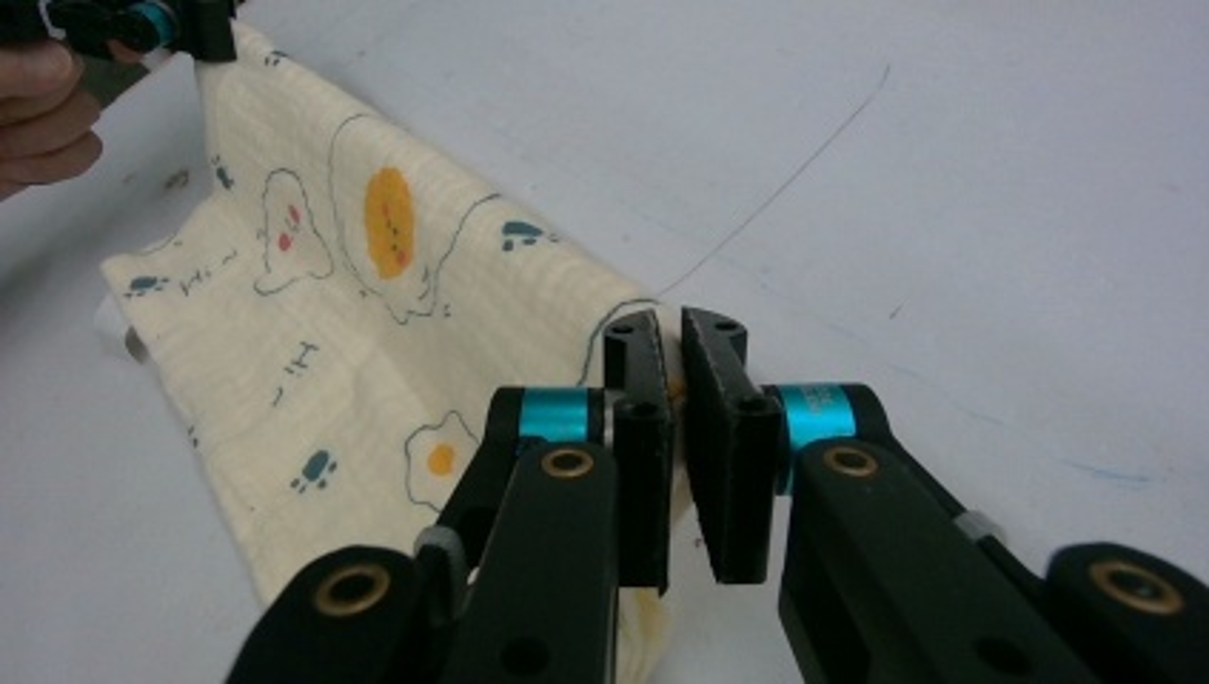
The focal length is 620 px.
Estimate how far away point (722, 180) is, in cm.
20.8
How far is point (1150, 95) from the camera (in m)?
0.172
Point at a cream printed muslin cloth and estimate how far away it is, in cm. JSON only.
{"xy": [357, 292], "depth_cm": 22.7}
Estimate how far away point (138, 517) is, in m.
0.216
